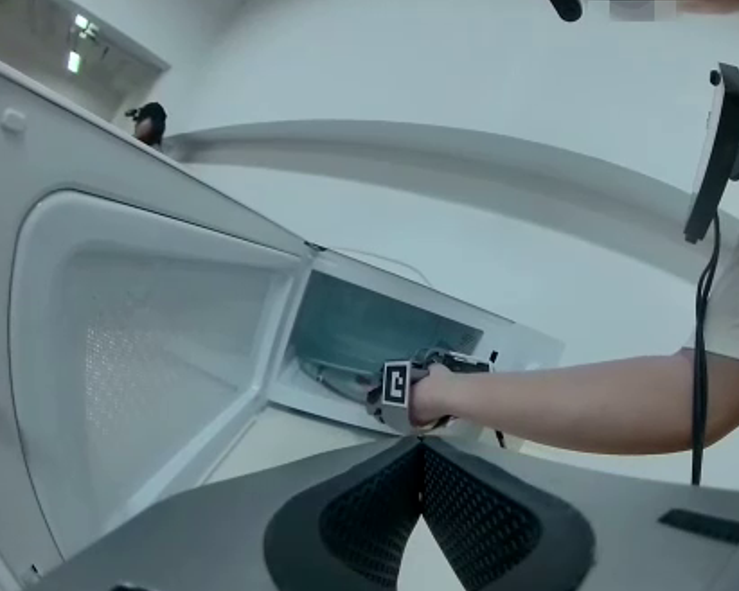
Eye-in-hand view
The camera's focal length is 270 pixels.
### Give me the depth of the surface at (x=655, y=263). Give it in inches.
19.4

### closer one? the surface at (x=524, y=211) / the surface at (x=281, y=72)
surface at (x=524, y=211)

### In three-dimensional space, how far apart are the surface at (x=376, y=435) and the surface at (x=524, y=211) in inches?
27.9

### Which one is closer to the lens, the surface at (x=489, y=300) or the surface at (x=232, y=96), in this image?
surface at (x=489, y=300)

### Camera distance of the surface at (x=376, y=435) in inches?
16.3

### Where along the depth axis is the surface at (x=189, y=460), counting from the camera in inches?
7.5

